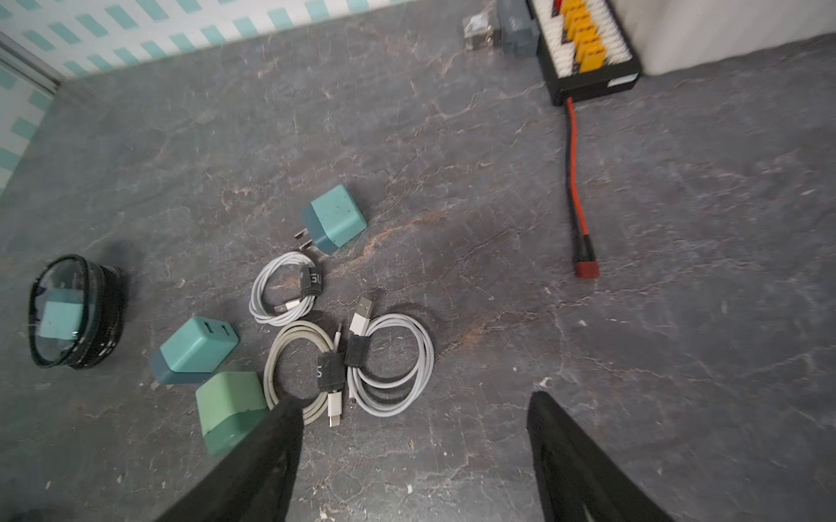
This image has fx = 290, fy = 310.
**Question:** Suppose the image were accidentally flipped top-to-bottom. On which side of centre would the two-port teal charger near x=195, y=350 then be, right or left?
**Answer:** Left.

**Question:** Would pulling the green charger near x=230, y=406 to the left bring it closer to the centre of the photo?
**Answer:** No.

**Question:** Is the two-port teal charger near x=195, y=350 closer to the image's left edge than to its right edge?
**Answer:** Yes.

**Question:** If this image were projected onto a thin screen and watched from in front of the screen, would the green charger near x=230, y=406 appear to the right or left of the larger white coil near x=392, y=363?
**Answer:** Left.

